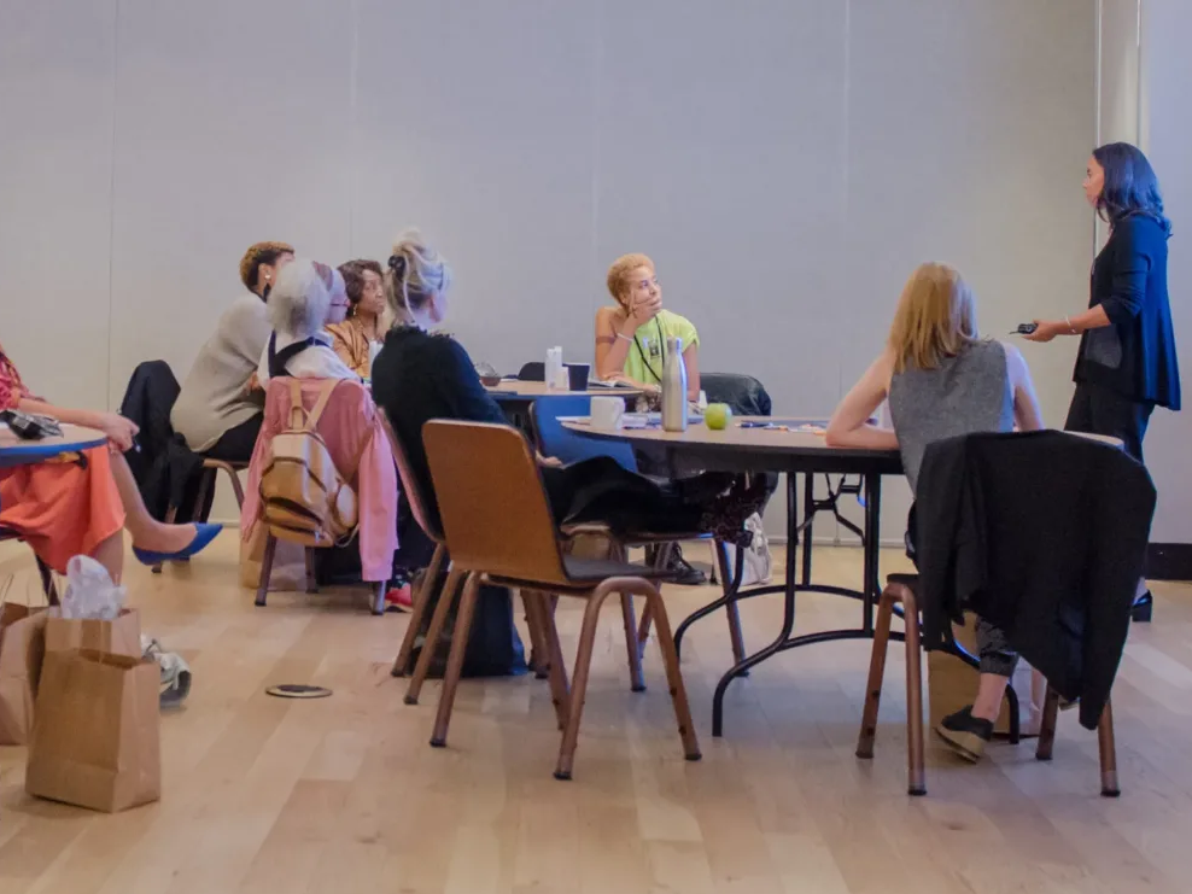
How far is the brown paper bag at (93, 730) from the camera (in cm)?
347.1
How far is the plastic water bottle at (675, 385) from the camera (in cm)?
435.5
